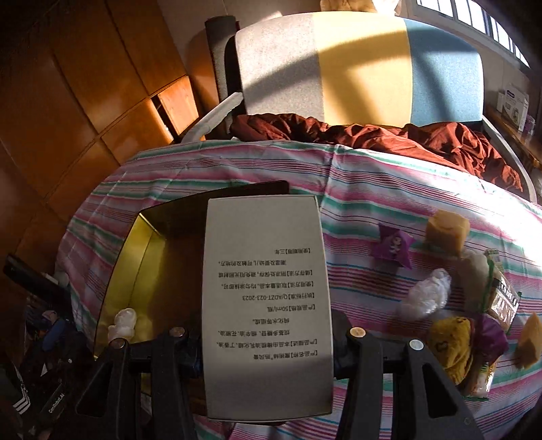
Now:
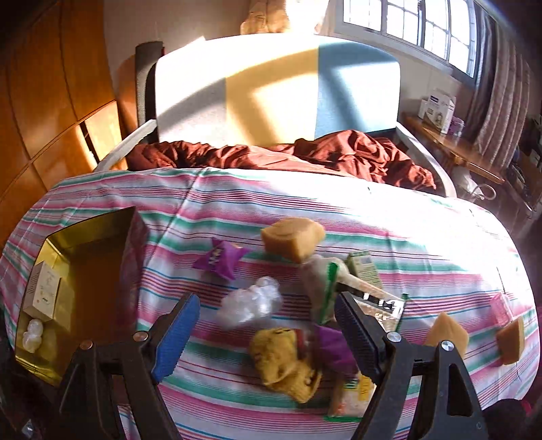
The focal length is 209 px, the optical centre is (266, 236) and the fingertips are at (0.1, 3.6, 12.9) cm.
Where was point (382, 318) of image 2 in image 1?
[509, 311]
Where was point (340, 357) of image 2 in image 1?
[494, 342]
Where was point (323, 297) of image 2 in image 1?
[482, 290]
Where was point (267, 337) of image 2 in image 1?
[452, 326]
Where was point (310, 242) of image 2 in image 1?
[464, 237]
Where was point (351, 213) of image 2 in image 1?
[476, 210]
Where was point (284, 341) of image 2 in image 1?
[465, 329]
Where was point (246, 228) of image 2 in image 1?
[402, 216]
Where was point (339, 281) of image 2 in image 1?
[494, 276]
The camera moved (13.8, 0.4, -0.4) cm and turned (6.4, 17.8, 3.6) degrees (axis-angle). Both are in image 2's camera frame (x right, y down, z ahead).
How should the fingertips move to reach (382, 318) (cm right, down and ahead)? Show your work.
Match in image 1: (509, 311)
Lens distortion: too large to triangulate
Estimated depth ≈ 17.7 cm
Right of the camera ≈ 11.8 cm
Down from the camera ≈ 8.4 cm
From the fingertips = (right, down, depth) - fingertips = (11.8, 8.4, 17.7) - (0.1, 3.6, 12.9) = (11.7, 4.8, 4.8) cm
Between the fingers? no
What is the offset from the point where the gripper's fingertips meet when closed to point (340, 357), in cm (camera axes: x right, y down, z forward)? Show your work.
Match in image 1: (494, 342)
Lens distortion: too large to triangulate
Estimated depth ≈ 14.7 cm
Right of the camera ≈ 6.3 cm
Down from the camera ≈ 10.3 cm
From the fingertips = (right, down, depth) - fingertips = (6.3, 10.3, 14.7) - (0.1, 3.6, 12.9) = (6.2, 6.7, 1.8) cm
Between the fingers? no
